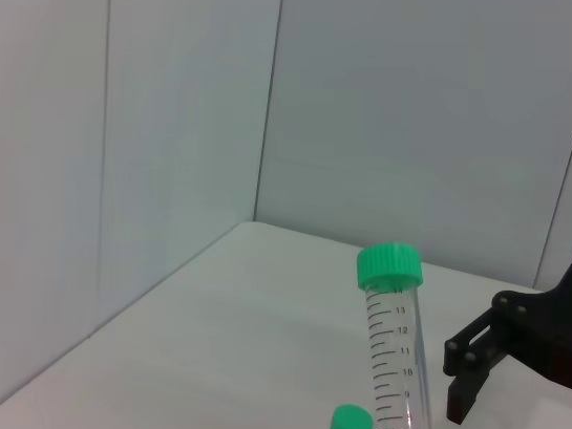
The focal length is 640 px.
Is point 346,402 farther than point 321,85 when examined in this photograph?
No

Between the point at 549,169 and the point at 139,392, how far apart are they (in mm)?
550

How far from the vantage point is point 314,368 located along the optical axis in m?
0.573

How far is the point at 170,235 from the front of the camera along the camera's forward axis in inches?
26.40

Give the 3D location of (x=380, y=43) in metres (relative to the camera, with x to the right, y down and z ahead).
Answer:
(0.116, -0.211, 0.794)

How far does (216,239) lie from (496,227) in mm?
354

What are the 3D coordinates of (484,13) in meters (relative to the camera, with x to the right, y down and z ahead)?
(0.228, -0.233, 0.752)

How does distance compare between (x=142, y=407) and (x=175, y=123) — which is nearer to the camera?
(x=142, y=407)

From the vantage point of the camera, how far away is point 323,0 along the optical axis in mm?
798

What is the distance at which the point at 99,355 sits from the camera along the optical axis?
0.541m

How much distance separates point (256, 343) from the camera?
1.957 feet

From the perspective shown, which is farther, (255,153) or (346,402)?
(255,153)

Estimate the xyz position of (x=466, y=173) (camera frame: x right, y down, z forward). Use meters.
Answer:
(0.225, -0.051, 0.813)

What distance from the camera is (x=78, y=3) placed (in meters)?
0.435

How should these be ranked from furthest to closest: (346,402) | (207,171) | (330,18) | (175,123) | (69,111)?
1. (330,18)
2. (207,171)
3. (175,123)
4. (346,402)
5. (69,111)

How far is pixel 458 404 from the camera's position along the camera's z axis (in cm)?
31.0

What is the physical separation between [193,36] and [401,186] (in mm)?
360

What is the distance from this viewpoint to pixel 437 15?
766 mm

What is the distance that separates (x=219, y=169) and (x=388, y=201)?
24.0 cm

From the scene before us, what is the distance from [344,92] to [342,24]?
8.4 cm

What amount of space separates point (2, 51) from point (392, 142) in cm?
54.1

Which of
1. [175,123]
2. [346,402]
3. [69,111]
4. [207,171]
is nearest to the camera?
[69,111]

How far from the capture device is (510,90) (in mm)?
769
